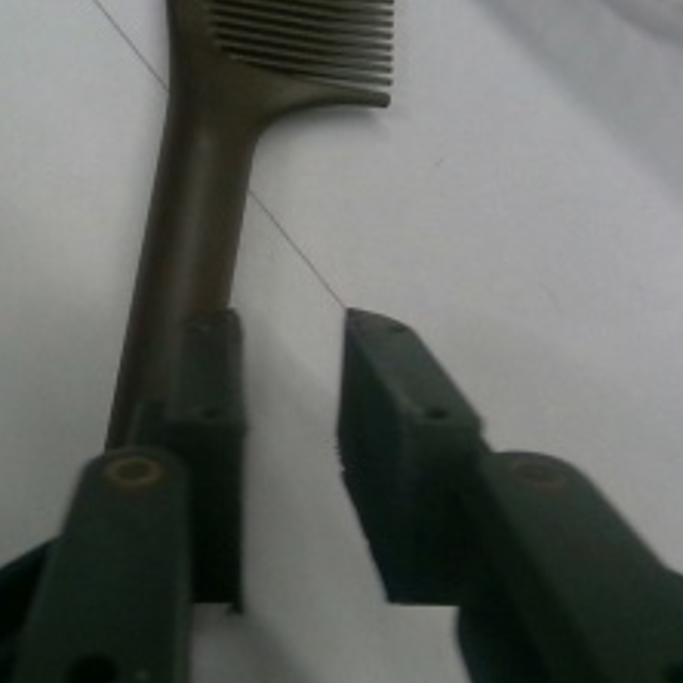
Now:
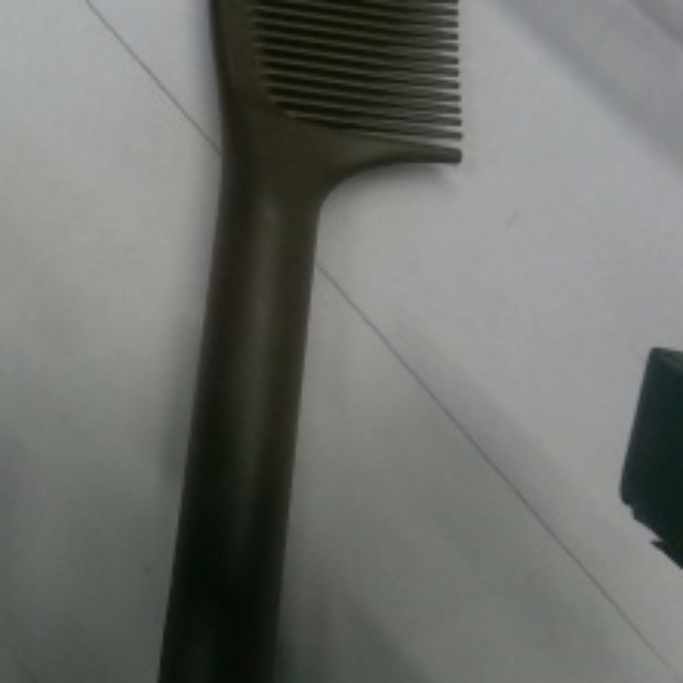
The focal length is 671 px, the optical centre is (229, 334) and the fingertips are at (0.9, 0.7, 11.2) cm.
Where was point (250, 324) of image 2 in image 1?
[183, 243]
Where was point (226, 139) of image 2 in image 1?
[172, 78]
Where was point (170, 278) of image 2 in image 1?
[119, 205]
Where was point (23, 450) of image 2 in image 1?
out of view
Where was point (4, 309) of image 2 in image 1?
out of view
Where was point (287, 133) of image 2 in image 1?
[227, 73]
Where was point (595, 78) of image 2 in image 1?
[525, 36]
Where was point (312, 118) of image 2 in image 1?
[253, 62]
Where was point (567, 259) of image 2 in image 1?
[487, 202]
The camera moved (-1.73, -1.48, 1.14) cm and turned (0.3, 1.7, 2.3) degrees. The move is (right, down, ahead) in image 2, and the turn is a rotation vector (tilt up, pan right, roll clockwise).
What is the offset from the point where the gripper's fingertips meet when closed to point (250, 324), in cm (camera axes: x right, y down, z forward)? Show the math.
In image 1: (183, 243)
Lens distortion: small
Corrected for the turn = (183, 243) rotated by (-0.3, -1.7, -2.3) degrees = (159, 249)
Shift in x = 159 - 250 = -91 px
Pixels from centre = 159 - 229 = -70 px
Depth = (focal length × move right - pixels from centre × move ahead) / shift = (671 × (-1.73) - (-70) × 1.14) / (-91) = (-1160.83 - (-79.8)) / (-91) = -1081.03 / (-91) = 11.9 cm
Right of the camera = (x - centre x) × depth / focal length = (250 - 229) × 11.9 / 671 = 0.4 cm
Down from the camera = (y - centre y) × depth / focal length = (324 - 334) × 11.9 / 671 = -0.2 cm
From the fingertips = (right, down, depth) - fingertips = (0.4, -0.2, 11.9) - (0.9, 0.7, 11.2) = (-0.5, -0.9, 0.7) cm
Is that point where the fingertips would close? maybe
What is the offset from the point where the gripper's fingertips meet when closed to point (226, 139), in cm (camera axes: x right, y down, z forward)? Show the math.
In image 1: (172, 78)
Lens distortion: small
Corrected for the turn = (172, 78) rotated by (-0.3, -1.7, -2.3) degrees = (142, 84)
Shift in x = 142 - 226 = -84 px
Pixels from centre = 142 - 229 = -87 px
Depth = (focal length × move right - pixels from centre × move ahead) / shift = (671 × (-1.73) - (-87) × 1.14) / (-84) = (-1160.83 - (-99.18)) / (-84) = -1061.65 / (-84) = 12.6 cm
Right of the camera = (x - centre x) × depth / focal length = (226 - 229) × 12.6 / 671 = -0.1 cm
Down from the camera = (y - centre y) × depth / focal length = (139 - 334) × 12.6 / 671 = -3.7 cm
From the fingertips = (right, down, depth) - fingertips = (-0.1, -3.7, 12.6) - (0.9, 0.7, 11.2) = (-1.0, -4.4, 1.4) cm
Is that point where the fingertips would close? no
